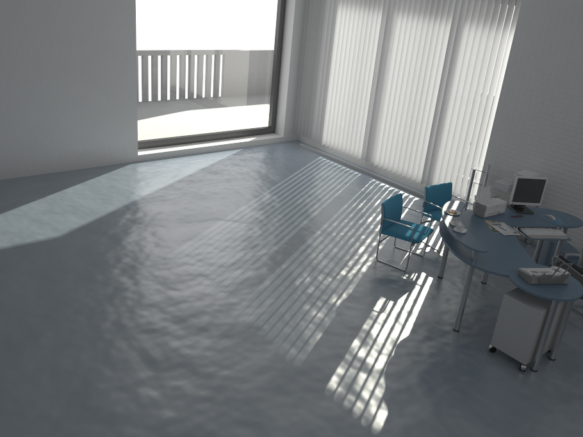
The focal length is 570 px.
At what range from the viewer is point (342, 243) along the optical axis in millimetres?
6996

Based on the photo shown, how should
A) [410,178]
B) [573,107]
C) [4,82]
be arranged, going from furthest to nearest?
[410,178] → [4,82] → [573,107]

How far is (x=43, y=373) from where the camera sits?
14.4ft

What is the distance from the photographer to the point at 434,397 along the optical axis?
4526 mm

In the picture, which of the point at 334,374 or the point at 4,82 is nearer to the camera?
the point at 334,374

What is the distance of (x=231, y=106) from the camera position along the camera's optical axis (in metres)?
10.3

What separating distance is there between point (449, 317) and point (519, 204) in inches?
65.7

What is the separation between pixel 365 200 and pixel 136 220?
3.33 metres

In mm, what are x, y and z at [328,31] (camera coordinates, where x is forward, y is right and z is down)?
(9807, 637, -3228)

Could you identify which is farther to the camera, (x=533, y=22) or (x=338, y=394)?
(x=533, y=22)

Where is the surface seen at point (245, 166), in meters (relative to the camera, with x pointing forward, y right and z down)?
(9.37, -0.76, -0.85)

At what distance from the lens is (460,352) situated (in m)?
5.12

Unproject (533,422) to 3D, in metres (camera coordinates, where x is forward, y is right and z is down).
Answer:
(4.37, 1.86, 1.57)

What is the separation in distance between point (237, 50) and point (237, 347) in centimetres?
650

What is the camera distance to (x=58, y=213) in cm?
705

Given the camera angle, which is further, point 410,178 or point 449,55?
point 410,178

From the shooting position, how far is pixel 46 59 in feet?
25.3

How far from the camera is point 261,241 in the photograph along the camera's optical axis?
6852 mm

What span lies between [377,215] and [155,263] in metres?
3.28

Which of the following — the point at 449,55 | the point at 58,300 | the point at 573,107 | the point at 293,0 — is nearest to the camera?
the point at 58,300

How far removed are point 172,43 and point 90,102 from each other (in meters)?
1.73

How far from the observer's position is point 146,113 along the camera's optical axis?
9.28m

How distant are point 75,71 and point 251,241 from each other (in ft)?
12.0
